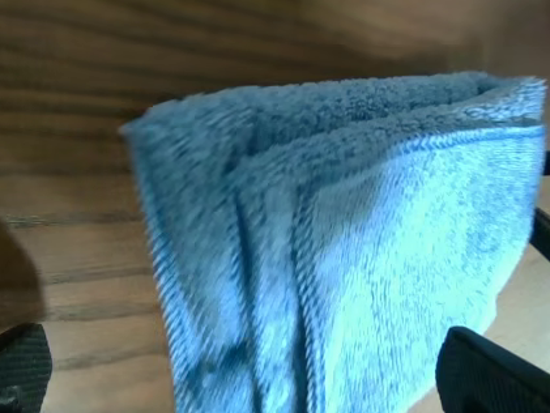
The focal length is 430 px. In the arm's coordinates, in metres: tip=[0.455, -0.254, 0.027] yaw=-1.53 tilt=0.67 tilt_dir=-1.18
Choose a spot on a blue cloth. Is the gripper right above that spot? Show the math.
Blue cloth: at (339, 191)
Going straight down, the gripper lands at: (194, 314)
Gap right in the image ≈ 0.038 m
Gap up in the image ≈ 0.030 m
Image right, in the arm's axes = (cos(yaw), sin(yaw)) = (cos(-1.53), sin(-1.53)) = (0.041, -0.999)
Image up, in the arm's axes = (-sin(yaw), cos(yaw)) = (0.999, 0.041)
Move = gap right * image right + gap up * image up = 0.038 * (0.041, -0.999) + 0.030 * (0.999, 0.041) = (0.032, -0.037) m
Goal = tip + move = (0.455, -0.254) + (0.032, -0.037) = (0.487, -0.291) m
Distance to move = sqrt(0.032^2 + (-0.037)^2) = 0.049 m
Lined up (within 0.02 m)? 0.049 >= 0.02, so no
